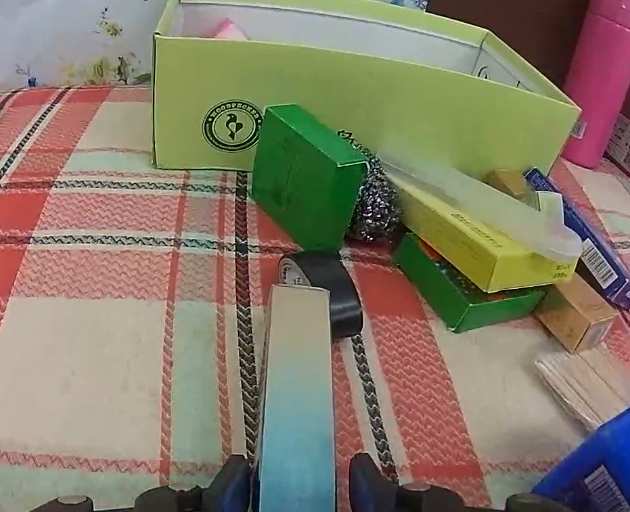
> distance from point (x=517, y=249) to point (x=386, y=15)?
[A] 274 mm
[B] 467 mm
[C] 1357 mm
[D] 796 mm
[A]
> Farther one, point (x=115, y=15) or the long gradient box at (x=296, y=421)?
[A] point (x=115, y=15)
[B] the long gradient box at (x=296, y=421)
[A]
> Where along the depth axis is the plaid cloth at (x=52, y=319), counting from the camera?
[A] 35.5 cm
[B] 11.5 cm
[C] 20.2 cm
[C]
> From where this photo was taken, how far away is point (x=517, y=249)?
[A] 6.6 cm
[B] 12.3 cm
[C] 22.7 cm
[C]
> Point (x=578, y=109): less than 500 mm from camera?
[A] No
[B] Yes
[B]
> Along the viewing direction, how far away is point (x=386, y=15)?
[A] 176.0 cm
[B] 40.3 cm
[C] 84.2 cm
[B]
